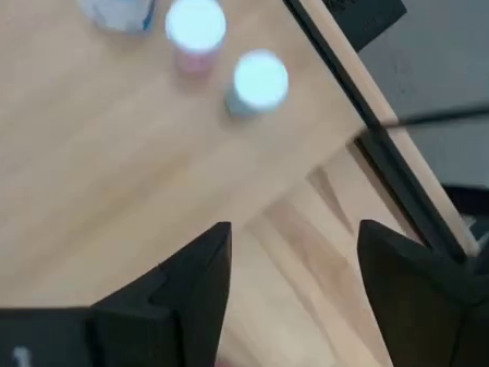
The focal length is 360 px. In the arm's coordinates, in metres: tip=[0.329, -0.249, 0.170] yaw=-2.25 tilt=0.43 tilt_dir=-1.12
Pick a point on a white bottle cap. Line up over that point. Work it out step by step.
White bottle cap: pixel (196, 22)
Spot straight below the gripper: (242, 208)
Offset right in the image ≈ -0.030 m
Offset up in the image ≈ 0.090 m
Image right, in the arm's axes = (cos(yaw), sin(yaw)) = (cos(-2.25), sin(-2.25)) = (-0.628, -0.778)
Image up, in the arm's axes = (-sin(yaw), cos(yaw)) = (0.778, -0.628)
Move = offset right * image right + offset up * image up = -0.030 * (-0.628, -0.778) + 0.090 * (0.778, -0.628) = (0.089, -0.033) m
New position = tip + move = (0.329, -0.249) + (0.089, -0.033) = (0.418, -0.282) m
Length of the move = sqrt(0.089^2 + (-0.033)^2) = 0.095 m
Lined up already (within 0.02 m)? 0.095 >= 0.02, so no
